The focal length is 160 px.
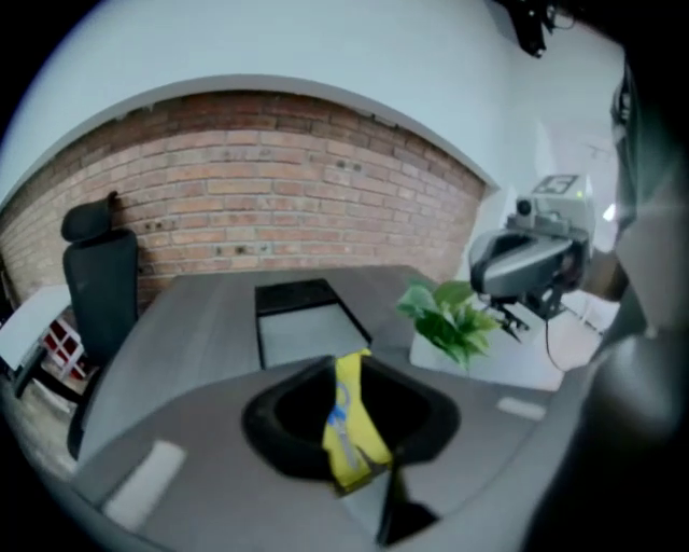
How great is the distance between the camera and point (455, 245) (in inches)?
39.71

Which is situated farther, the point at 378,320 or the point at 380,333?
the point at 378,320

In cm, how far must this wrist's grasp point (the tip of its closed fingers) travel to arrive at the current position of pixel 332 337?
20.5

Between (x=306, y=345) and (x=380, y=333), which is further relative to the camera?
(x=380, y=333)

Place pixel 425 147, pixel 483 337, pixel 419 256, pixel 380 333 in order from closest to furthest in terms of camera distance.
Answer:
pixel 483 337, pixel 380 333, pixel 425 147, pixel 419 256

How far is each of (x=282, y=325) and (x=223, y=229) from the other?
446 mm

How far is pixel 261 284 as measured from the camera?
523 millimetres

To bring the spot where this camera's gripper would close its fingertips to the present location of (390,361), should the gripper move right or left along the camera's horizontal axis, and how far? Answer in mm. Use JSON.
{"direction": "right", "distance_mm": 90}

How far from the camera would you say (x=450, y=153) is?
1.999 feet

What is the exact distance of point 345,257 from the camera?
725 millimetres

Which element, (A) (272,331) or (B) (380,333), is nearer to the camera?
(A) (272,331)

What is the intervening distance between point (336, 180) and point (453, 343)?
0.62 metres

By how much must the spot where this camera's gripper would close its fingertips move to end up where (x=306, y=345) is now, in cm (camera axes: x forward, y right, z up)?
(16.5, -7.9, -7.1)

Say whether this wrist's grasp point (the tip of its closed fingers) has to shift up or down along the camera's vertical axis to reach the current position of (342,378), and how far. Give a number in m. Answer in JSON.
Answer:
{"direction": "down", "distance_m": 0.139}

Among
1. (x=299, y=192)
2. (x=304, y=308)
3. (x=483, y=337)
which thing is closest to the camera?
(x=483, y=337)

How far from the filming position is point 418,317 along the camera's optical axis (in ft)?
0.86

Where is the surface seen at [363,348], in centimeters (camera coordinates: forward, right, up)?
(28.6, 3.3, -13.5)

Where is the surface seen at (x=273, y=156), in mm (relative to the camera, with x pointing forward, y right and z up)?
(445, -240, 400)

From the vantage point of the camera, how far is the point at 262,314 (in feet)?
1.01

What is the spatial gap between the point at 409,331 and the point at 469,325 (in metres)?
0.19

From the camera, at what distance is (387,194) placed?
66.0cm

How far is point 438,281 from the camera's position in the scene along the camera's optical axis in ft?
3.65

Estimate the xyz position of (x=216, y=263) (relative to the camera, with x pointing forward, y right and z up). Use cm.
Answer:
(52.5, -49.2, 4.9)

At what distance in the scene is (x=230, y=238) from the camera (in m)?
0.51

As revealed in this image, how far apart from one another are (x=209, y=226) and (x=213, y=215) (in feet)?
0.15

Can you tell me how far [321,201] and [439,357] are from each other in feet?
1.98

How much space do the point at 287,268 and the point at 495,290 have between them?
0.66m
